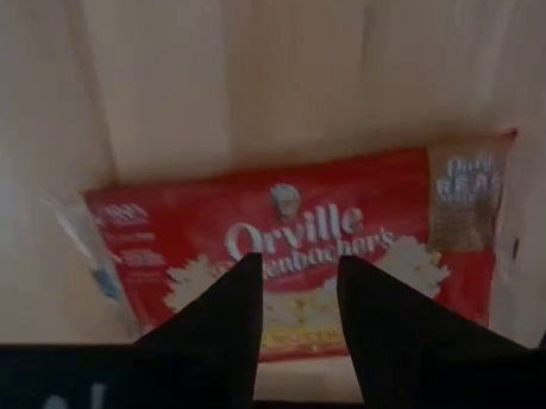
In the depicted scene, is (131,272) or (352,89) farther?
(131,272)

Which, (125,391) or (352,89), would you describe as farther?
(352,89)

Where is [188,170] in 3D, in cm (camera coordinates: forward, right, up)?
(15.4, -3.4, 1.4)

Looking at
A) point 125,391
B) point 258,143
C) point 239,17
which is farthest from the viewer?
point 258,143

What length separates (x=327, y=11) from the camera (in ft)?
0.41

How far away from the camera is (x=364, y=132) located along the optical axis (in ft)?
0.48

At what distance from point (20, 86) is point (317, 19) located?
0.358 feet

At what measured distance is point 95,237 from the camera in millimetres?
170

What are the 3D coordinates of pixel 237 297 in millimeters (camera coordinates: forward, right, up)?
(75, -7, -18)

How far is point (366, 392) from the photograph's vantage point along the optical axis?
8.4 cm

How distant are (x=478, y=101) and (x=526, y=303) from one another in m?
0.11

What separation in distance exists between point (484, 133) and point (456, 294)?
0.07 metres

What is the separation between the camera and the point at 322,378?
0.703ft

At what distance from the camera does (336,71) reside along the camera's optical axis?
0.445 feet

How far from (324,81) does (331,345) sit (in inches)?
4.66

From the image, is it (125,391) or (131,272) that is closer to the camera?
(125,391)

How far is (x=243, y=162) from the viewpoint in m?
0.15

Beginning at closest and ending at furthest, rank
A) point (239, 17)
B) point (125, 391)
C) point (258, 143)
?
point (125, 391), point (239, 17), point (258, 143)

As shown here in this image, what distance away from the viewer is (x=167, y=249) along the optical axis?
0.510 feet

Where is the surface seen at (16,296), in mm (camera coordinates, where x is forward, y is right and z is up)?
(188, -128, -46)

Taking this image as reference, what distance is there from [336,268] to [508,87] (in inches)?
3.60

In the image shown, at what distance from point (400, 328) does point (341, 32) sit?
10.1cm

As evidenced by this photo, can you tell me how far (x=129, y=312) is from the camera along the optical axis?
0.19 m
